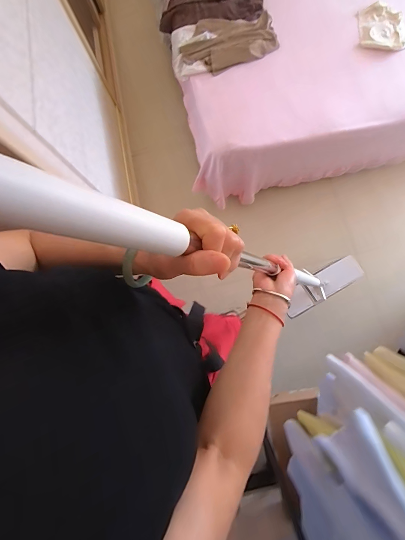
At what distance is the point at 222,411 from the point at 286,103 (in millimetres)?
1084

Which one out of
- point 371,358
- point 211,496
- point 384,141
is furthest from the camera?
point 384,141

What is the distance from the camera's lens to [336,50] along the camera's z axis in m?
1.030

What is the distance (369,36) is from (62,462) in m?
1.599

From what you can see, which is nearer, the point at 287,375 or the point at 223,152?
the point at 223,152

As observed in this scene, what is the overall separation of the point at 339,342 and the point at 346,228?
53.9 cm

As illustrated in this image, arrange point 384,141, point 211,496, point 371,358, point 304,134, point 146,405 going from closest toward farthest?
point 211,496 → point 146,405 → point 371,358 → point 304,134 → point 384,141

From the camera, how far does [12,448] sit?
1.112 ft

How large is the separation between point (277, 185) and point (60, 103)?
1.003 metres

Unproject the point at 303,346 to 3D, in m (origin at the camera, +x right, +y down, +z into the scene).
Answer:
(0.445, 0.317, 1.276)

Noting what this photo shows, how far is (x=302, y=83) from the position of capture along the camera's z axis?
1.016 meters

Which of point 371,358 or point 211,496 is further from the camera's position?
point 371,358

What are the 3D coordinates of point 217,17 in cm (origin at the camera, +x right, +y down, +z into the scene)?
(6.6, -108.4, 107.9)

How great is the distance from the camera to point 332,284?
116.7 cm

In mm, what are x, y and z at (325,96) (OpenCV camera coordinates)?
(484, -682, 1004)

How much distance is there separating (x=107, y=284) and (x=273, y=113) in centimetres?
95.9

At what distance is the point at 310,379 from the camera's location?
1.223 m

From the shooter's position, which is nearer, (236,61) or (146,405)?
(146,405)

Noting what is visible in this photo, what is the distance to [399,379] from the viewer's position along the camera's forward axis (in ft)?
2.246

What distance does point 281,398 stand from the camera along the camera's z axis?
1105 millimetres

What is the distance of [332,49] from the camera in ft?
3.384

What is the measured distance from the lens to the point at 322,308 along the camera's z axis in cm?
126.9

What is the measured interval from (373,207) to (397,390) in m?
1.033
